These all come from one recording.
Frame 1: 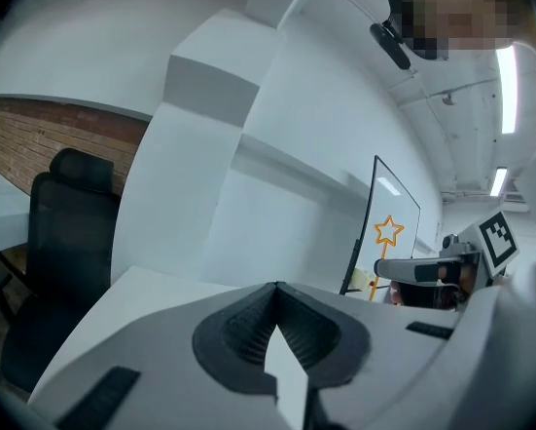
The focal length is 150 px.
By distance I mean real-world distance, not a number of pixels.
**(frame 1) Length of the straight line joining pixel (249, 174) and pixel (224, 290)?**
61.5 centimetres

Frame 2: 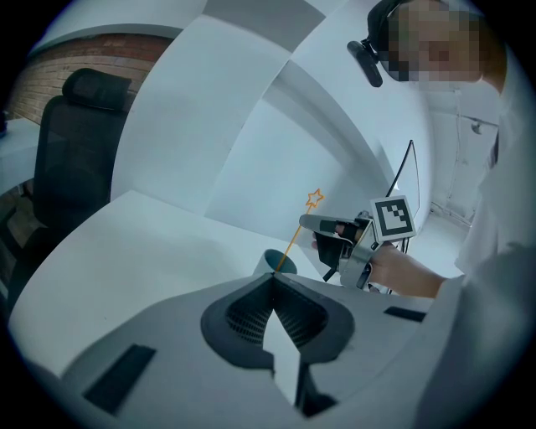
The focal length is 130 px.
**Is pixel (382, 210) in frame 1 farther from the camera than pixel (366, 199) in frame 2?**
No

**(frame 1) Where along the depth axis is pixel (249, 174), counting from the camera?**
81.6 centimetres

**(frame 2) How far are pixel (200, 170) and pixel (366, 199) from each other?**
126.7 centimetres

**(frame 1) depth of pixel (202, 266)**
75.6 centimetres

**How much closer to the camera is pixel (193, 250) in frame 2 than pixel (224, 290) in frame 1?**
28.9 centimetres

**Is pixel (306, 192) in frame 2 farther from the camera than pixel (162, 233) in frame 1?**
Yes

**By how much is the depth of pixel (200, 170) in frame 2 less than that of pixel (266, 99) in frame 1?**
28.7 centimetres

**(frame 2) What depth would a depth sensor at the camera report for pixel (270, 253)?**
27.4 centimetres

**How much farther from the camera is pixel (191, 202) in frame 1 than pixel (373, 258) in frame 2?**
40.6 centimetres

